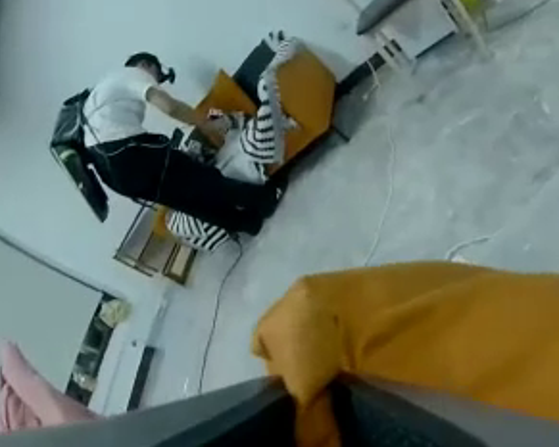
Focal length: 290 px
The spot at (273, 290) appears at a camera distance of 1.33 metres.
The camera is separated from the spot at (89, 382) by 2.12 metres.
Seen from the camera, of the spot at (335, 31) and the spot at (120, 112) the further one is the spot at (335, 31).
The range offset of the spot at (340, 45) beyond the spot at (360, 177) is 0.38 metres.
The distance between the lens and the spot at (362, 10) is 1.13 metres.
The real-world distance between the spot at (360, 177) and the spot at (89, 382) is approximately 2.71 metres.
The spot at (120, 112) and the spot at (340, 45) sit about 1.31 metres from each other.
